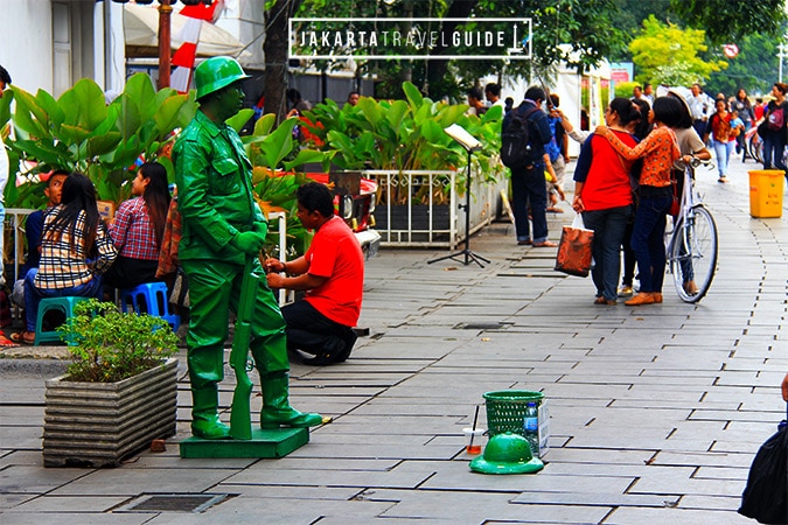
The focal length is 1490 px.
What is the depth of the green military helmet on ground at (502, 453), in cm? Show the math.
Endpoints: (468, 464), (544, 464)
Physical size ~ 33.8 cm
Size in pixels = 544 - 468 = 76 px
Distance = focal length * physical size / size in pixels = 1490 * 33.8 / 76 = 662.7 cm
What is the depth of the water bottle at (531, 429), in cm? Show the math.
Endpoints: (533, 402), (535, 454)
Physical size ~ 24.1 cm
Size in pixels = sqrt((535 - 533)**2 + (454 - 402)**2) = 52 px
Distance = focal length * physical size / size in pixels = 1490 * 24.1 / 52 = 690.6 cm
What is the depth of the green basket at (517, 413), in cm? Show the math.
Endpoints: (482, 396), (544, 396)
Physical size ~ 28.8 cm
Size in pixels = 544 - 482 = 62 px
Distance = focal length * physical size / size in pixels = 1490 * 28.8 / 62 = 692.1 cm
